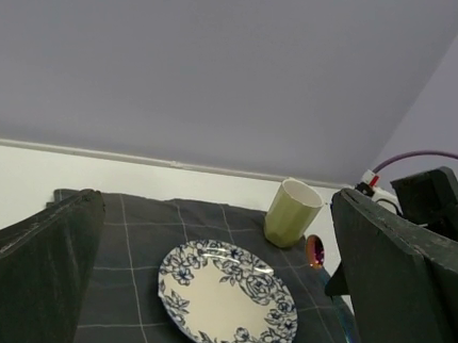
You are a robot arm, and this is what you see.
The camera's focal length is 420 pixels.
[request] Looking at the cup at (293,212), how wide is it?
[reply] 7.8 centimetres
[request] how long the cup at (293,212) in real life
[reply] 12.4 centimetres
